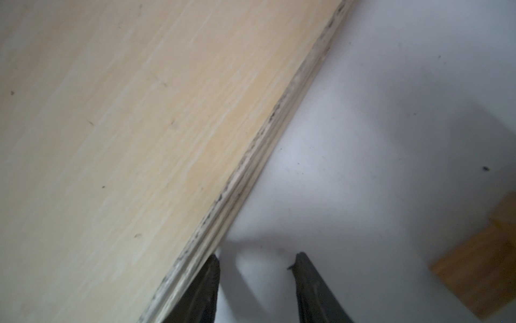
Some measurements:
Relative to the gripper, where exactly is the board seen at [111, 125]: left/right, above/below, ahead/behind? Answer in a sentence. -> For the tool tip to get to the board seen at [111, 125], move it 8.2 cm left, 5.9 cm up and 3.4 cm forward.
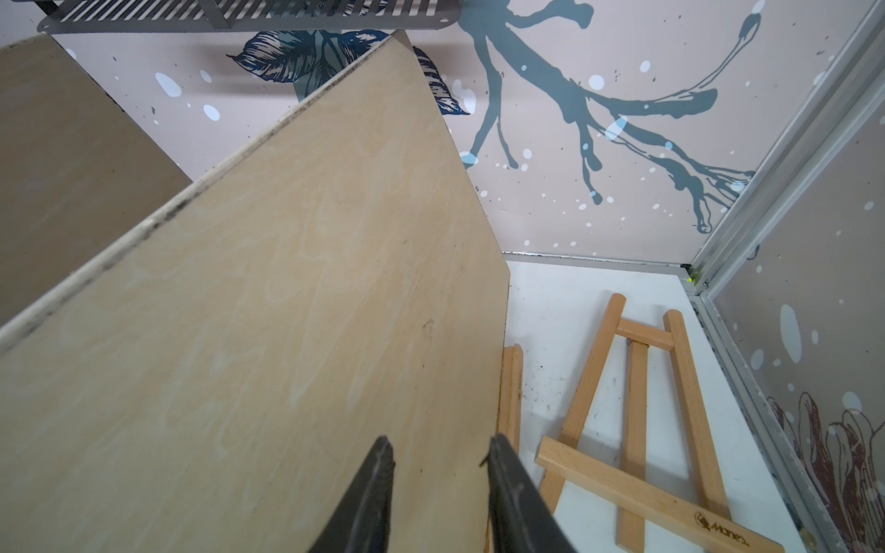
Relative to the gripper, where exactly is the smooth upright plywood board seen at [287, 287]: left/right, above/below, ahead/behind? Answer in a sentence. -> For the tool tip to get to the smooth upright plywood board seen at [287, 287], move it 6.6 cm left, 2.4 cm up and 5.2 cm forward.
